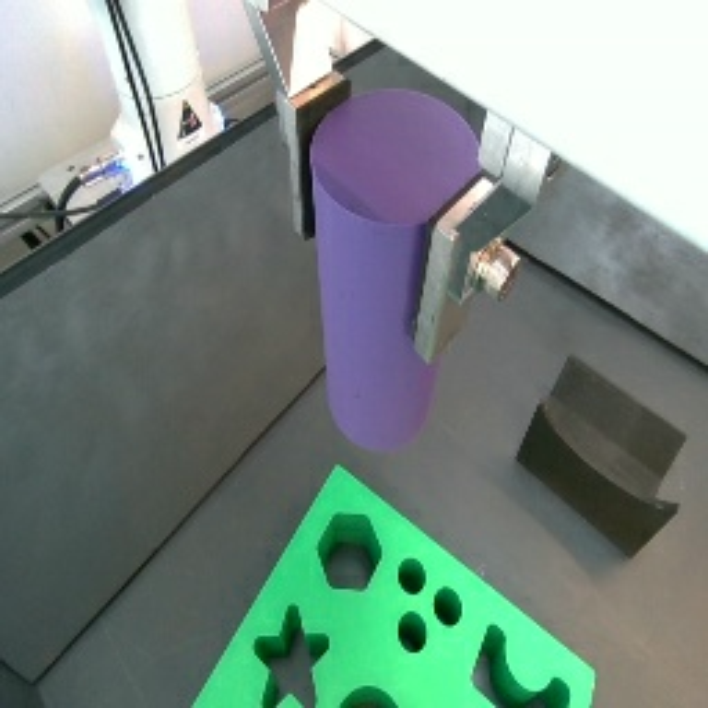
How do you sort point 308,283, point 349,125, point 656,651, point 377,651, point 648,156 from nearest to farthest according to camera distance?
point 648,156, point 349,125, point 377,651, point 656,651, point 308,283

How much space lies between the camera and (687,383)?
19.39 inches

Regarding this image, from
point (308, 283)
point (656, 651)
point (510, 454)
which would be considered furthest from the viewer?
point (308, 283)

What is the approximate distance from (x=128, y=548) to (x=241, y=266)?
0.23m

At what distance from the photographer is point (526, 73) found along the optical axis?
0.226ft

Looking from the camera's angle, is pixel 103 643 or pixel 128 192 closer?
pixel 103 643

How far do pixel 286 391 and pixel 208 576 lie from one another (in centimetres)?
16.0

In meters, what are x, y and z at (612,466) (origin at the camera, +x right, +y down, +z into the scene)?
(0.270, 0.083, 0.434)

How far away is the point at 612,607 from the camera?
1.235 feet

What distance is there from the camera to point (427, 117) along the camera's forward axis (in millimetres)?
140

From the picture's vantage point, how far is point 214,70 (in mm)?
942

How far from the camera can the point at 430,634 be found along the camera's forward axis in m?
0.32

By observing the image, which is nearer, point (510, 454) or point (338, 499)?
point (338, 499)

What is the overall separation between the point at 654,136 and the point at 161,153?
596 mm

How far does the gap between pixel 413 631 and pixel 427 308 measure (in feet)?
0.93

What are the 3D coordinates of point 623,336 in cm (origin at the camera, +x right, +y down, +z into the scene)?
(34.3, -1.9, 52.9)

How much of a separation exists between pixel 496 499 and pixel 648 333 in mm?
278

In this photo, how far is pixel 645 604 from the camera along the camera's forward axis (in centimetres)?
37.7

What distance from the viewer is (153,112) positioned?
20.85 inches

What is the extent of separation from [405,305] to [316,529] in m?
0.26

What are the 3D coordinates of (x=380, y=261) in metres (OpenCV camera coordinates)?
(0.010, -0.020, 0.123)

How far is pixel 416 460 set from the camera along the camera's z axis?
17.71 inches

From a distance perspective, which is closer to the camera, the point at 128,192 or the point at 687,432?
the point at 128,192
